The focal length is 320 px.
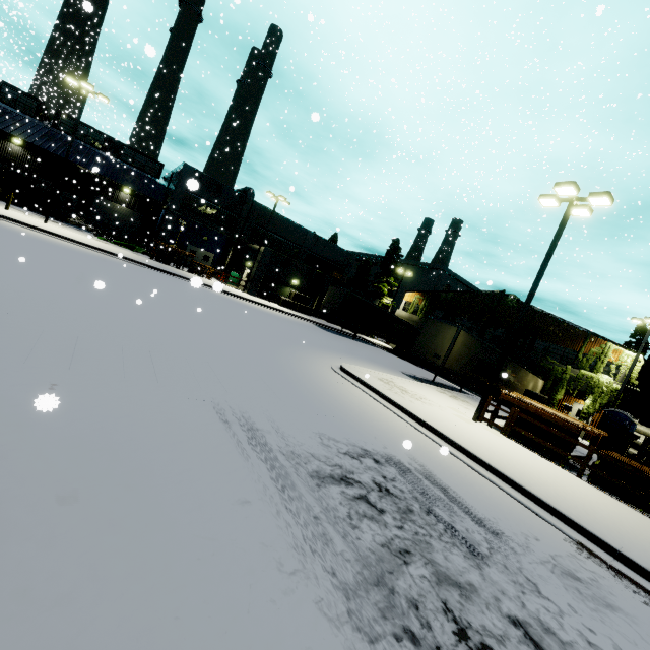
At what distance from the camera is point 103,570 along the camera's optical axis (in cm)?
261

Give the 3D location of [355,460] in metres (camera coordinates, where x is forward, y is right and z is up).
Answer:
(6.33, 0.60, -2.64)

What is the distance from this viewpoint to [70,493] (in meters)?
3.18

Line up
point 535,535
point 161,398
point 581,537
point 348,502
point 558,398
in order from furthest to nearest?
point 558,398 > point 581,537 > point 535,535 > point 161,398 > point 348,502

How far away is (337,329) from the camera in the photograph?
3400cm

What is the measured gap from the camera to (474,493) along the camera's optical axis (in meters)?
7.06

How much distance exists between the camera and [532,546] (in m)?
5.75

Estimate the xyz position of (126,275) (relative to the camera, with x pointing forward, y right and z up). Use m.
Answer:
(16.75, -10.23, 2.54)

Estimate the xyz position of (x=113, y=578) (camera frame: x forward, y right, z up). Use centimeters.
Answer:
(260, -169, -203)

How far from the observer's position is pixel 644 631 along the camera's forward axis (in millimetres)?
4633

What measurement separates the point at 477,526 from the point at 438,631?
9.38 ft

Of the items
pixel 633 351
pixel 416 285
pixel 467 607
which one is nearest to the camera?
pixel 467 607

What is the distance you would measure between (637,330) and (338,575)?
79697mm

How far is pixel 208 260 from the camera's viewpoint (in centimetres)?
3744

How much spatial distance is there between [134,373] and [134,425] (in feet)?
6.31

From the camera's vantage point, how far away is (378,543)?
4.22m

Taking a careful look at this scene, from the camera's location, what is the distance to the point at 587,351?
27.0 metres

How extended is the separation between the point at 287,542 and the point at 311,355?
37.8ft

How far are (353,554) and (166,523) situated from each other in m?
2.16

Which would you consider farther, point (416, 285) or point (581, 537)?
point (416, 285)

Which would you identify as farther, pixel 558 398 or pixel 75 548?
pixel 558 398

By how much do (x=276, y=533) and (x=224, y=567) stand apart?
0.78 m
